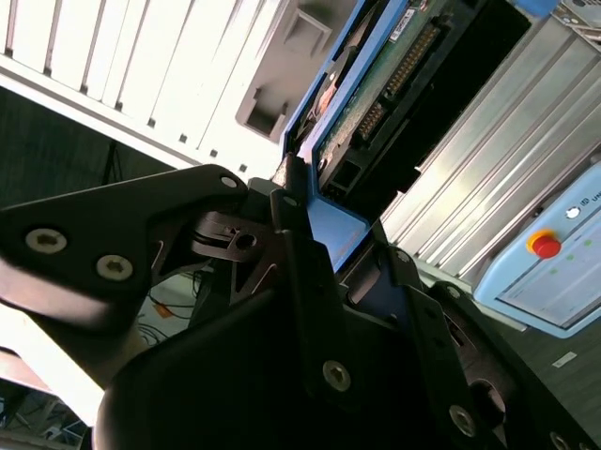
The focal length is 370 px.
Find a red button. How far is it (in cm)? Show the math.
Location: (545, 246)
Opposite edges: (536, 231), (550, 257)
Size in the image = √((550 - 536)² + (257 - 231)²) = 30 px
True size ≈ 3.5 cm
Distance = focal length · true size / size in the image = 370 · 3.5 / 30 = 43.2 cm
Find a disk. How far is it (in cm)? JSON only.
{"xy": [394, 66], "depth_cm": 12.0}
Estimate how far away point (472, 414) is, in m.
0.07
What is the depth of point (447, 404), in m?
0.07
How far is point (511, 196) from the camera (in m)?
0.49
